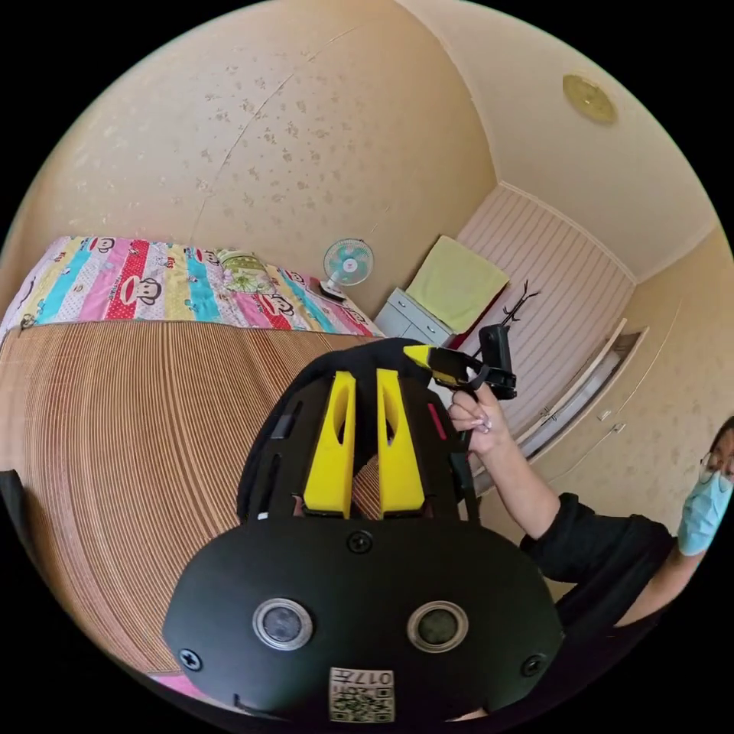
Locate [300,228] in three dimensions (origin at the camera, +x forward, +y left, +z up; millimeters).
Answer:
(1335, 508, 1084)

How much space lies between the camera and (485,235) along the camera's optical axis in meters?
2.372

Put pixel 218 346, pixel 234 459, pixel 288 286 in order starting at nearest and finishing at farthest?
pixel 234 459 < pixel 218 346 < pixel 288 286

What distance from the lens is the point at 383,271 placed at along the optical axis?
7.311 ft

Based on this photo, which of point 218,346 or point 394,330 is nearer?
point 218,346

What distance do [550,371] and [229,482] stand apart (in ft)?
10.221

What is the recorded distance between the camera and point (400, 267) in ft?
7.709

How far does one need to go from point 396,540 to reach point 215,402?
58.8 cm

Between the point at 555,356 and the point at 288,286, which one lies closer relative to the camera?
the point at 288,286

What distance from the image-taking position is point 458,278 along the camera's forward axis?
2.246 metres

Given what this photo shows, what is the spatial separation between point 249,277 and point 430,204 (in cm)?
206.0

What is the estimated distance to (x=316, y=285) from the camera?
165.8 centimetres

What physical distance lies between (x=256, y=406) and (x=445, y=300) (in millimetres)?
2386

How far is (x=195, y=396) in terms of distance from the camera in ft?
1.451

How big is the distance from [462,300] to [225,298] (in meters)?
2.308

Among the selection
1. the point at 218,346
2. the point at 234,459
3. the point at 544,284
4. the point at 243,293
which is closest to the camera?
the point at 234,459

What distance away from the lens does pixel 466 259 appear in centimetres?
216.1

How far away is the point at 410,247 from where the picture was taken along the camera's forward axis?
7.245ft

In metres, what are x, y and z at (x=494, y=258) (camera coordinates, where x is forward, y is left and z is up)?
(2.358, -1.683, 1.580)

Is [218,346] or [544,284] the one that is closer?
[218,346]

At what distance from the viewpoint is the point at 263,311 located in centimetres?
94.5

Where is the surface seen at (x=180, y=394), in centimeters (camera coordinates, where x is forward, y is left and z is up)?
(41.3, 46.8, -4.5)

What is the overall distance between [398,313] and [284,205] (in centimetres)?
173.3
